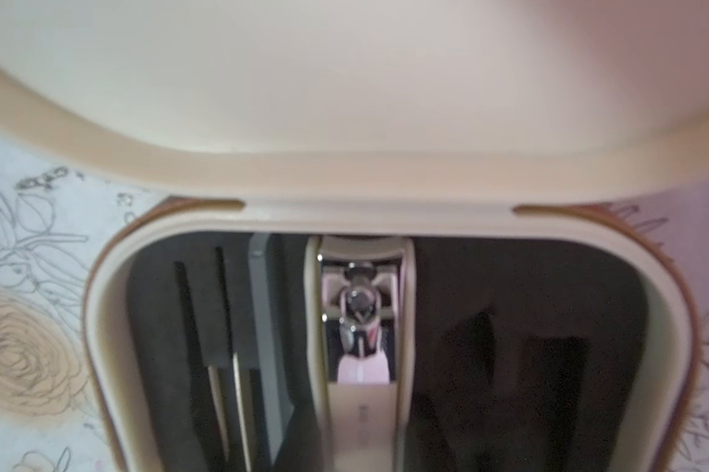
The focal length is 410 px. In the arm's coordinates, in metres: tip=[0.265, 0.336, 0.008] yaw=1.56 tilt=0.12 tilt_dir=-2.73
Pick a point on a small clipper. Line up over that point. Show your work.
Small clipper: at (361, 274)
Spot straight below the gripper: (362, 429)
Error right in the picture ≈ 0.000 m
Error up in the picture ≈ 0.040 m
Picture right, in the arm's axes = (cos(yaw), sin(yaw)) = (cos(1.56), sin(1.56)) = (0.011, 1.000)
Picture up, in the arm's axes = (-sin(yaw), cos(yaw)) = (-1.000, 0.011)
Move = error right × picture right + error up × picture up = 0.000 × (0.011, 1.000) + 0.040 × (-1.000, 0.011) = (-0.040, 0.000) m
New position = tip + move = (0.265, 0.336) + (-0.040, 0.000) = (0.225, 0.336) m
Length of the move = √((-0.040)² + 0.000²) = 0.040 m
Lined up before the move (within 0.02 m)? 0.040 ≥ 0.02, so no
